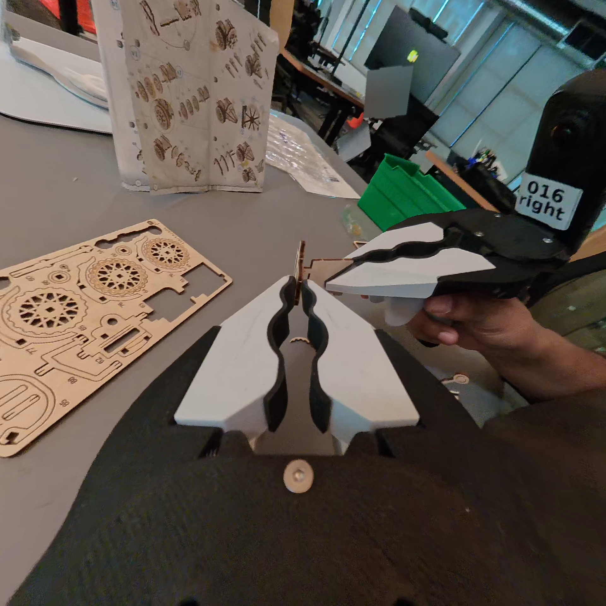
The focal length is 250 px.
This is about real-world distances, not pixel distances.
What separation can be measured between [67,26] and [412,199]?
1924mm

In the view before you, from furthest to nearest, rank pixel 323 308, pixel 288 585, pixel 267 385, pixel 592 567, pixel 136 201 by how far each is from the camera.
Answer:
pixel 136 201 > pixel 592 567 > pixel 323 308 > pixel 267 385 > pixel 288 585

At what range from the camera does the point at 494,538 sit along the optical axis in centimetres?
4.3

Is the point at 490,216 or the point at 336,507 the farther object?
the point at 490,216

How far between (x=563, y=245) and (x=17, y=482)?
1.038 feet

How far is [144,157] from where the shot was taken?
215mm

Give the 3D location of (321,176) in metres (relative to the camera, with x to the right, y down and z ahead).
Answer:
(0.037, -0.259, 0.521)

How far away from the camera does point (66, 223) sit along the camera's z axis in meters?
0.19

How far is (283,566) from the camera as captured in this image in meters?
0.04

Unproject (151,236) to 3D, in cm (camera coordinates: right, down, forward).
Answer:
(-12.9, -5.7, 21.6)

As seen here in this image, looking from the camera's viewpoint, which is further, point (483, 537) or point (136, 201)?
point (136, 201)

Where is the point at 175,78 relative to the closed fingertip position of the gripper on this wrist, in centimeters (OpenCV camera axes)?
(-11.0, -17.8, 6.6)

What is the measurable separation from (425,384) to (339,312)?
4.1 centimetres

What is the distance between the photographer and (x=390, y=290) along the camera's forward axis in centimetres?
15.4

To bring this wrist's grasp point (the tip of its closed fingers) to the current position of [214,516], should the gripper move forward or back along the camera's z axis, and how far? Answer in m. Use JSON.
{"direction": "back", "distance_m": 0.108}

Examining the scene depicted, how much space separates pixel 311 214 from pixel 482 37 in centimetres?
732.3

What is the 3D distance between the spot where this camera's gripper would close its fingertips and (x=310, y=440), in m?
0.12

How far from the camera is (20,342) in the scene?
13.3cm

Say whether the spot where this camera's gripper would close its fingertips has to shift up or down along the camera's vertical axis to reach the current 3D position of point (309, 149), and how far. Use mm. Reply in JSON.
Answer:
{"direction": "up", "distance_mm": 342}

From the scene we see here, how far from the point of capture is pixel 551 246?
16.4 cm

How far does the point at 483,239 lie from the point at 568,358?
17.0cm

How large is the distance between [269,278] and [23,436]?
19.4 centimetres

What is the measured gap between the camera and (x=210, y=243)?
0.25m

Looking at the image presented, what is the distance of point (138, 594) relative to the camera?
0.122ft

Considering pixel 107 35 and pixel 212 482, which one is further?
pixel 107 35

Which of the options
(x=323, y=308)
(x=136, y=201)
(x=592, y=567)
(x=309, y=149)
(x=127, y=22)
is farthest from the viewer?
(x=309, y=149)

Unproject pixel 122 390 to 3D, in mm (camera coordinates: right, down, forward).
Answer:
(-103, 50, 145)
